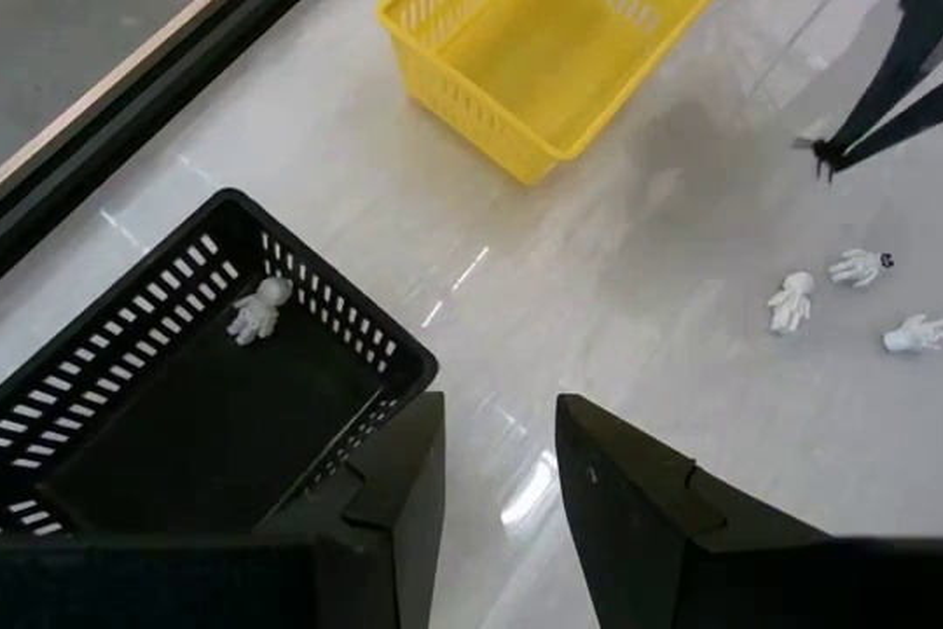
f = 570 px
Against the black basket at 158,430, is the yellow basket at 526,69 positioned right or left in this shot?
right
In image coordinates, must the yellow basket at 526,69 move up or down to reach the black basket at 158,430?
down
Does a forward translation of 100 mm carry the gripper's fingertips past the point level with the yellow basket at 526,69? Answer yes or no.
no
